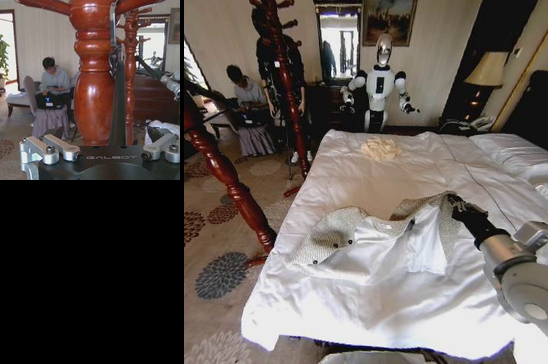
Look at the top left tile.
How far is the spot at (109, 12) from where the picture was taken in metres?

0.28 m.

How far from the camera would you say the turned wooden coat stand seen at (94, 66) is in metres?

0.31 m.

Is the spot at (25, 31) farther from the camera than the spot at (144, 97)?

Yes.

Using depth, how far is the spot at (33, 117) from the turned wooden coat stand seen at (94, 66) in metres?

3.46 m.

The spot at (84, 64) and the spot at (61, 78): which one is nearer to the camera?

The spot at (84, 64).

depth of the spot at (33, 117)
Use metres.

3.55 m.

